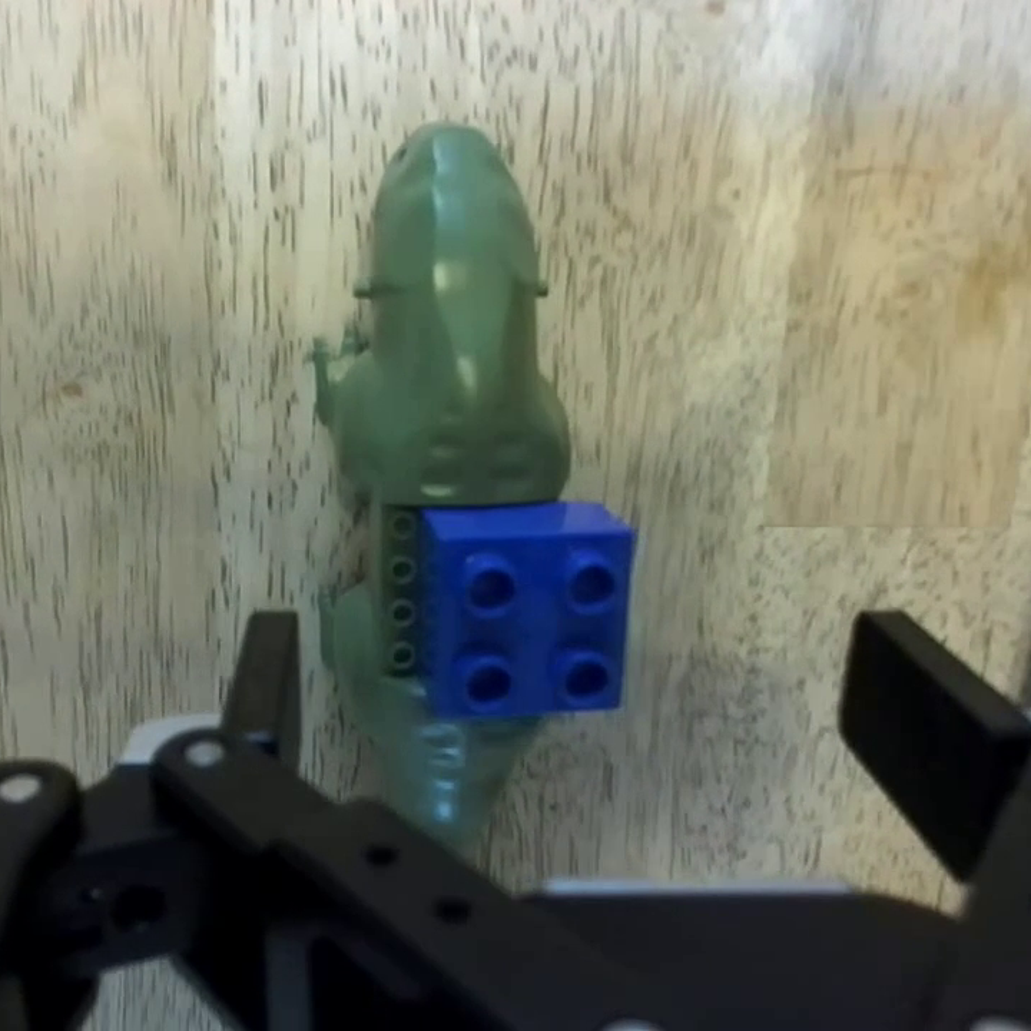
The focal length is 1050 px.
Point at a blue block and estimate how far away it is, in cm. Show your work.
Pixel: (527, 617)
Endpoints: (516, 506), (516, 716)
Span in the image = 716 − 506 = 210 px
True span ≈ 3.5 cm
Distance = focal length × true span / span in the image = 1050 × 3.5 / 210 = 17.5 cm
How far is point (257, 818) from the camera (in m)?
0.102
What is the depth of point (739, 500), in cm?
24.9
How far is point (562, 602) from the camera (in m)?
0.168
